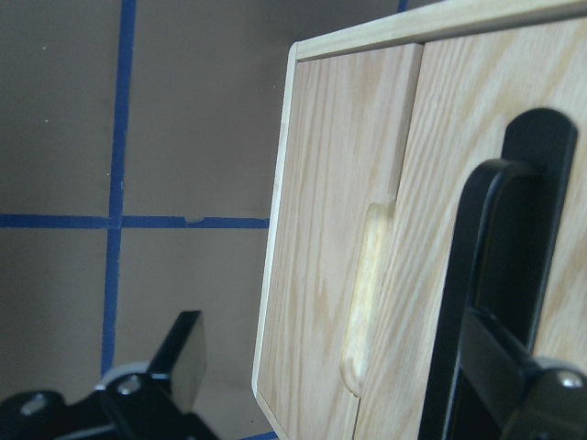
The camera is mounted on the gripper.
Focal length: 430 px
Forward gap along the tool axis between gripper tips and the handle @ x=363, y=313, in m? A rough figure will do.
approximately 0.09 m
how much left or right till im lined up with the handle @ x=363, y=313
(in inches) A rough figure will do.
1 in to the right
